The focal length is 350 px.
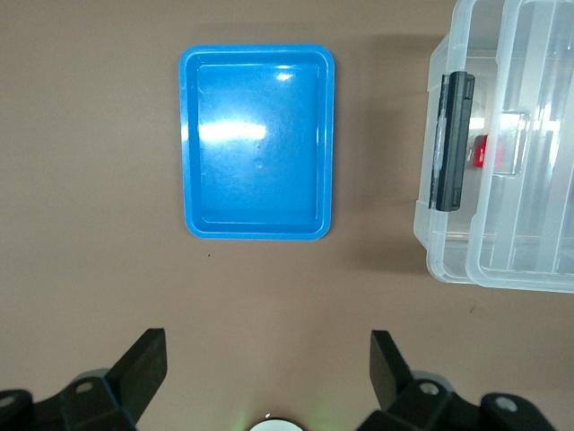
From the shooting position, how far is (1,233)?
0.686m

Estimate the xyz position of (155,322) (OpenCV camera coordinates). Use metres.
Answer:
(-0.275, 0.211, 0.708)

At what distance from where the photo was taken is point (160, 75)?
618 millimetres

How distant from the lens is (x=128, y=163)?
0.650 m

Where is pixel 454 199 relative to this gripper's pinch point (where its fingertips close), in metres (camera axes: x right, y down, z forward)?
(0.233, -0.089, 0.304)

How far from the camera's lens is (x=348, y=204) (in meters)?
0.646

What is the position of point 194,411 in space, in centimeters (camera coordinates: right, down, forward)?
(-20.6, 41.4, 74.3)

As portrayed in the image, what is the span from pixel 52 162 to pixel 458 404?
2.507 feet

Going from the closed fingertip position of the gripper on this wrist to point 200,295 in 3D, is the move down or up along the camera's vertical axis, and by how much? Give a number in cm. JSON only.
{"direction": "down", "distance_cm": 9.0}

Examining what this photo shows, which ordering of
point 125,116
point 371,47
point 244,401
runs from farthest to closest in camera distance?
point 244,401 > point 125,116 > point 371,47

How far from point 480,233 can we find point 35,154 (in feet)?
2.568

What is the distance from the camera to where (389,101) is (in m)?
0.610

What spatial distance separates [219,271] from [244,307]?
88 mm

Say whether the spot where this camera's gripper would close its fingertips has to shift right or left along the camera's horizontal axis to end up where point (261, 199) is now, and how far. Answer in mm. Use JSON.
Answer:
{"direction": "left", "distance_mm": 43}

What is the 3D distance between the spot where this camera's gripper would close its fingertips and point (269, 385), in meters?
0.628

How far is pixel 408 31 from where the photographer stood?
1.926 feet

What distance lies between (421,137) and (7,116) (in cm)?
76.4

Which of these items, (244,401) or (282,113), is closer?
(282,113)

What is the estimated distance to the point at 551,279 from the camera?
0.481m

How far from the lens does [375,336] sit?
14.0 cm

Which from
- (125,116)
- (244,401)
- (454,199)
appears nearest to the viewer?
(454,199)

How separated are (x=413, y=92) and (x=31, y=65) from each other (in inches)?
27.02

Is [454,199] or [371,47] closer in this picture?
[454,199]

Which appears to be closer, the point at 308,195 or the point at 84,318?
the point at 308,195

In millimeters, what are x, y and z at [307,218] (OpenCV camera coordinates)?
(33, -1, 654)

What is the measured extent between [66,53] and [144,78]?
0.146 metres

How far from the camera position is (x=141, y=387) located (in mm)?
127
